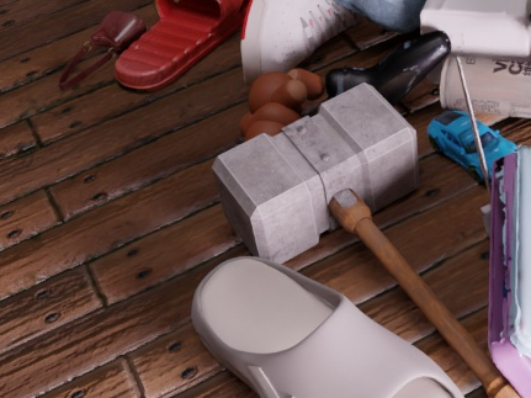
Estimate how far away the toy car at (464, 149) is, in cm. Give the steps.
Opposite edges: (435, 117), (497, 161)
Real span parallel to the image plane ≈ 7.0 cm
Span in the image = √((497 − 435)² + (161 − 117)²) = 76 px
Focal length ≈ 1130 px
Depth = focal length × real span ÷ span in the image = 1130 × 7.0 ÷ 76 = 104.1 cm
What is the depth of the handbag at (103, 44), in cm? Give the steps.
Opposite edges: (58, 86), (136, 15)
Real span parallel to the image plane ≈ 11.8 cm
Span in the image = √((136 − 58)² + (86 − 15)²) = 105 px
Depth = focal length × real span ÷ span in the image = 1130 × 11.8 ÷ 105 = 127.0 cm
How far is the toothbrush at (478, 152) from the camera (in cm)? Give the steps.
Opposite edges: (457, 57), (489, 229)
Real span parallel to the image plane ≈ 14.2 cm
Span in the image = √((489 − 457)² + (229 − 57)²) = 175 px
Depth = focal length × real span ÷ span in the image = 1130 × 14.2 ÷ 175 = 91.7 cm
